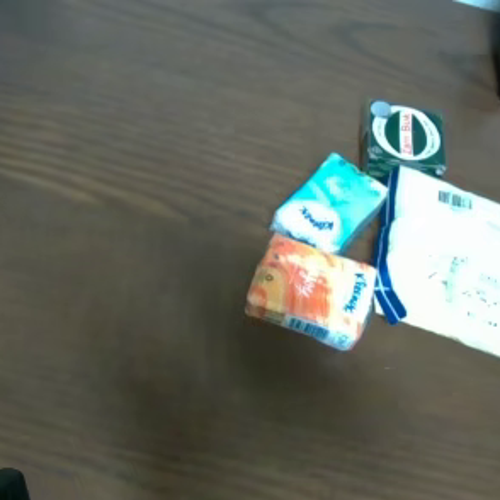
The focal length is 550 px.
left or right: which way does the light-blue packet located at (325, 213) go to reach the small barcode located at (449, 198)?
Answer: right
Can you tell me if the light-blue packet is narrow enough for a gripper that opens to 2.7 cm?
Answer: no
